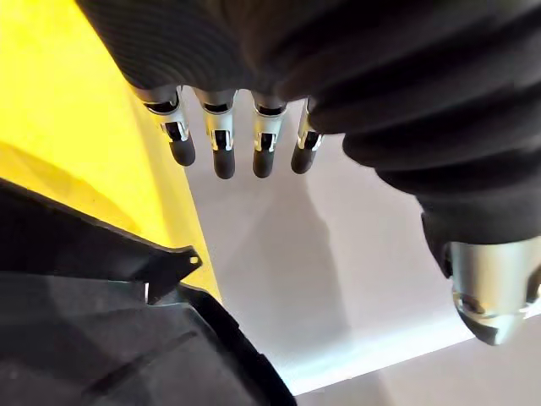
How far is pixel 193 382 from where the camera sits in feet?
0.470

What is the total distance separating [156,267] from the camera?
5.80 inches

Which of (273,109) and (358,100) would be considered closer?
(358,100)

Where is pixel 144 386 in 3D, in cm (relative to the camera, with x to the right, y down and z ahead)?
(-5.4, 7.2, 10.4)

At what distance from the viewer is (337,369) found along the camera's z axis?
0.641 meters

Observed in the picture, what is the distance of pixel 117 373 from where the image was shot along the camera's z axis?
0.316 ft

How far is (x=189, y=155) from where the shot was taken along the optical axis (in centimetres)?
14.7

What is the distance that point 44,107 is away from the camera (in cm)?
14.6

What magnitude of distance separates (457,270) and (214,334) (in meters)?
0.182

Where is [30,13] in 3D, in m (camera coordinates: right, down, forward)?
(-0.146, -0.117, 0.147)

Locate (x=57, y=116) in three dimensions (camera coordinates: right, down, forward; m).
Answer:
(-0.133, -0.057, 0.155)

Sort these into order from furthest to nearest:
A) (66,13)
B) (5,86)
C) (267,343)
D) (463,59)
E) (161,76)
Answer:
(267,343) > (66,13) > (5,86) > (161,76) > (463,59)

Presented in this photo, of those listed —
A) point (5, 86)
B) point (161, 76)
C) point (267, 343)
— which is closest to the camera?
point (161, 76)

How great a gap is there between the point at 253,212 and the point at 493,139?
2.167 feet

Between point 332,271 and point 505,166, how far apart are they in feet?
2.097

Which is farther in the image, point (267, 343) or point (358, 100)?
point (267, 343)

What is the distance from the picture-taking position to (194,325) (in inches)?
7.59

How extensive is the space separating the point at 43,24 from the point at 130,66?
0.503 feet

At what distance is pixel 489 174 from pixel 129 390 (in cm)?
14.4

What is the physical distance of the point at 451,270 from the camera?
0.137 metres

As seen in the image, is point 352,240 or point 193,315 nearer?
point 193,315

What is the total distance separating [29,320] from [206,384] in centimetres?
11.1

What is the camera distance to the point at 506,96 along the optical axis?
0.061 meters
